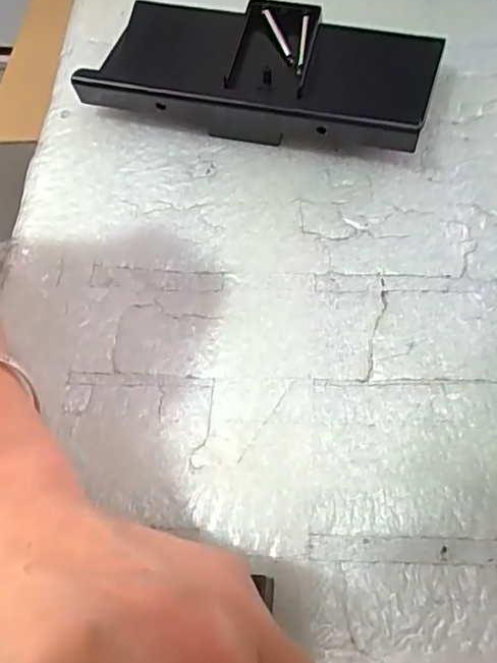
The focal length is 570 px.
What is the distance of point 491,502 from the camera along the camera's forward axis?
0.208 metres

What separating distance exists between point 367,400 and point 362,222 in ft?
0.287

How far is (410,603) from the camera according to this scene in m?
0.195

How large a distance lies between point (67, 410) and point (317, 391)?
0.102 metres

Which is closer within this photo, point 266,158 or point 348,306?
point 348,306

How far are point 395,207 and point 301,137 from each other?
0.058 metres

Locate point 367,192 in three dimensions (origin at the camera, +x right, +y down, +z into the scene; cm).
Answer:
(5.7, -6.7, 27.2)

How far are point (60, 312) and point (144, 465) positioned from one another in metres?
0.081

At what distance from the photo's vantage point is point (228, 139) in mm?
289

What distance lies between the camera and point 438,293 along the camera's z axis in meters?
0.246

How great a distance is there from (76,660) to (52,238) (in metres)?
0.196

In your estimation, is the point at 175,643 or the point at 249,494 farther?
the point at 249,494

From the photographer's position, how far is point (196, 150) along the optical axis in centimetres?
28.9

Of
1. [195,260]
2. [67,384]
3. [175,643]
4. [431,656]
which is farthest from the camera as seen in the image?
[195,260]

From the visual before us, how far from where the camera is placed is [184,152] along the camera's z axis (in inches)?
11.38

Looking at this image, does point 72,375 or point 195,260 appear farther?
point 195,260

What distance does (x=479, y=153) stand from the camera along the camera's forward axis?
0.920 feet

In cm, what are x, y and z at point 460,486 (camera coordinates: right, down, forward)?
(8.0, 5.8, 21.1)

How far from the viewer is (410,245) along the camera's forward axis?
256 millimetres

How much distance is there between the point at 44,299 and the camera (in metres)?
0.254

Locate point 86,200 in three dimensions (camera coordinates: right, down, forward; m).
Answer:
(-0.079, -0.064, 0.276)

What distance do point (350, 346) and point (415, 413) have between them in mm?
38

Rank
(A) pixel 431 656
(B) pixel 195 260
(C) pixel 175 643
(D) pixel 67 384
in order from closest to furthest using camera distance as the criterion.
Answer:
(C) pixel 175 643 < (A) pixel 431 656 < (D) pixel 67 384 < (B) pixel 195 260
